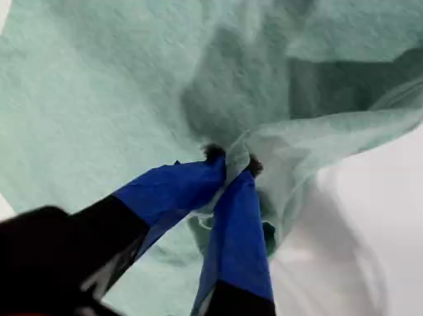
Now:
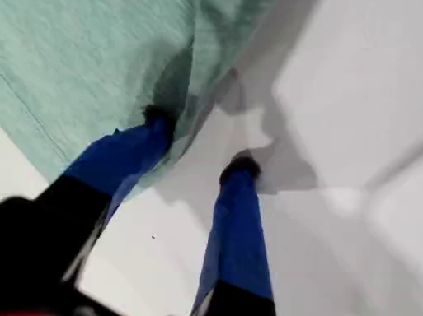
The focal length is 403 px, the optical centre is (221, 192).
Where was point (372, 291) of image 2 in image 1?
[306, 300]
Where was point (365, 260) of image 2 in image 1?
[299, 282]
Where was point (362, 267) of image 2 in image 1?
[298, 286]
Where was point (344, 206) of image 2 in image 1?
[281, 253]
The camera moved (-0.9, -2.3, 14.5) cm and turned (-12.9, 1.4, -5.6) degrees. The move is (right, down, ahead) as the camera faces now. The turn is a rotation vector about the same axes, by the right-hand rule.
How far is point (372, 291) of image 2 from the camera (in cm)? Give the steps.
Match in image 1: (306, 300)
Lens distortion: small
Without the rotation = (306, 300) rotated by (12.9, -1.4, 5.6) degrees = (287, 214)
Parallax in x = 287 - 372 = -85 px
Pixels from centre = 287 - 221 = 66 px
Depth = (focal length * move right - pixels from centre * move ahead) / parallax = (403 * (-0.9) - 66 * 14.5) / (-85) = (-362.7 - 957) / (-85) = -1319.7 / (-85) = 15.5 cm
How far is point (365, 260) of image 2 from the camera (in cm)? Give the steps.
Match in image 1: (299, 282)
Lens distortion: small
Without the rotation = (299, 282) rotated by (12.9, -1.4, 5.6) degrees = (282, 196)
Parallax in x = 282 - 365 = -83 px
Pixels from centre = 282 - 221 = 61 px
Depth = (focal length * move right - pixels from centre * move ahead) / parallax = (403 * (-0.9) - 61 * 14.5) / (-83) = (-362.7 - 884.5) / (-83) = -1247.2 / (-83) = 15.0 cm
